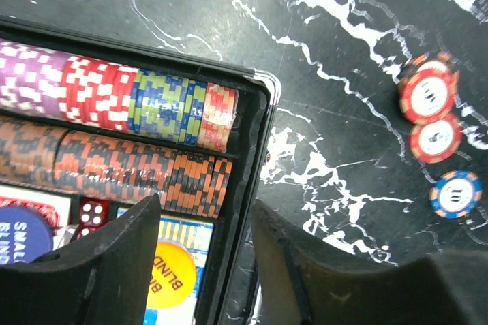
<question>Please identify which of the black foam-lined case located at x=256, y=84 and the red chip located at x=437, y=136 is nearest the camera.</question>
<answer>The black foam-lined case, I think.</answer>
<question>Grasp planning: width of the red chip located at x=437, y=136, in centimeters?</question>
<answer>The red chip located at x=437, y=136: about 4.1 cm.</answer>
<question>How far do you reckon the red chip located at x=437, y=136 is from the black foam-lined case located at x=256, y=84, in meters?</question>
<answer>The distance is about 0.155 m.</answer>
